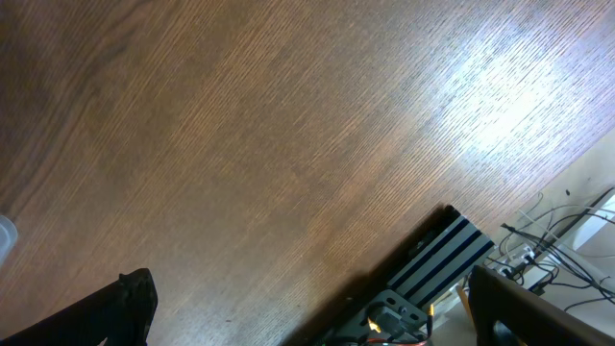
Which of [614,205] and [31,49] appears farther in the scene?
[614,205]

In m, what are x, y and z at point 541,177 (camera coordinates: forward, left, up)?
(0.299, -0.230, -0.005)

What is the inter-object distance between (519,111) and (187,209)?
1.053 feet

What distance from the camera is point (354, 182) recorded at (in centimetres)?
29.8

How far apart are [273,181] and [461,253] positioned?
19.4 centimetres

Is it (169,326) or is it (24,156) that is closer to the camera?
(24,156)

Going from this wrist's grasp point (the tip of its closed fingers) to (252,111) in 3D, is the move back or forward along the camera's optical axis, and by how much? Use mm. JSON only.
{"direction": "forward", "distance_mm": 178}

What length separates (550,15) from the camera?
0.251 meters

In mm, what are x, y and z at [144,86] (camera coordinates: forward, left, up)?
(263, 136, 73)

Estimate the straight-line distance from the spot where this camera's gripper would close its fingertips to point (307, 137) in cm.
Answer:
19.8

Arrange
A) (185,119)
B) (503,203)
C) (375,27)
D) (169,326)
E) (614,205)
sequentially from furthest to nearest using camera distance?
(614,205)
(169,326)
(503,203)
(185,119)
(375,27)

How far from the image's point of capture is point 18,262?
0.322 meters

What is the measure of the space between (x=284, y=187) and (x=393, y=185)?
10.4 cm

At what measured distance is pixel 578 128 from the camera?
0.929 feet

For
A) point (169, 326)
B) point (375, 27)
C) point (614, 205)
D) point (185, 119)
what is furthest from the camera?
point (614, 205)

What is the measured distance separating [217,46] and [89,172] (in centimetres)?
16.9

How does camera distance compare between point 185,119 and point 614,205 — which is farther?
point 614,205

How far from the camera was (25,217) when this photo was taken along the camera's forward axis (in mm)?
304

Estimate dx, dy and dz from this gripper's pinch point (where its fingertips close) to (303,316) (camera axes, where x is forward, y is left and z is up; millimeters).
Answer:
(259, 2, -130)

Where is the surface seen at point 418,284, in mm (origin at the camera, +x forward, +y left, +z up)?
(313, -115, -113)

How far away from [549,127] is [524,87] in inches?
1.85

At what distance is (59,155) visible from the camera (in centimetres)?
28.3

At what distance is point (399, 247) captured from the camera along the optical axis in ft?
1.062

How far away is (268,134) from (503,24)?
21.5 centimetres

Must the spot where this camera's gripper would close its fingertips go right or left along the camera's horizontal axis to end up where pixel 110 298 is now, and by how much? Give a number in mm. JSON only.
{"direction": "left", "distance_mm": 47}

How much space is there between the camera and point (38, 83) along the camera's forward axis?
261 mm

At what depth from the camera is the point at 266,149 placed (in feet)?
0.936
